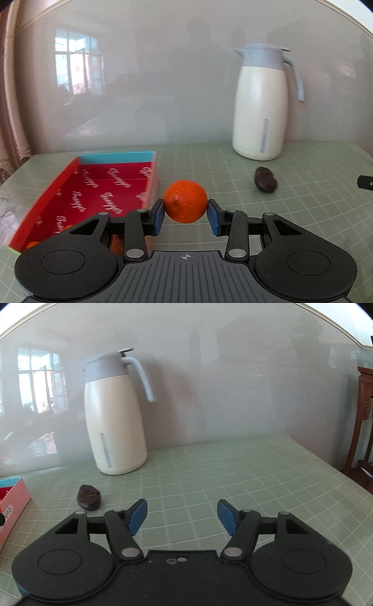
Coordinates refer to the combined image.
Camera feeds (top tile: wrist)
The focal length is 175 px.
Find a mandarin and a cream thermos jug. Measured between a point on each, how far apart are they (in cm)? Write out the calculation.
Mandarin: at (185, 201), depth ≈ 12.6 cm
Cream thermos jug: at (260, 105), depth ≈ 33.1 cm
Gap in the image plane ≈ 21.4 cm
Depth gap = 33.1 - 12.6 = 20.5 cm
Total distance = sqrt(gap in the image plane^2 + depth gap^2) = sqrt(21.4^2 + 20.5^2) = 29.6 cm
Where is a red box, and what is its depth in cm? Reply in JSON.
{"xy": [93, 186], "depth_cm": 30.8}
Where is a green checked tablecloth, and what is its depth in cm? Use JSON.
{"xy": [303, 210], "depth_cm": 23.6}
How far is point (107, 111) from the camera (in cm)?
46.2
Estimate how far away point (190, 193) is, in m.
0.128
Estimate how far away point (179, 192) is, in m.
0.130
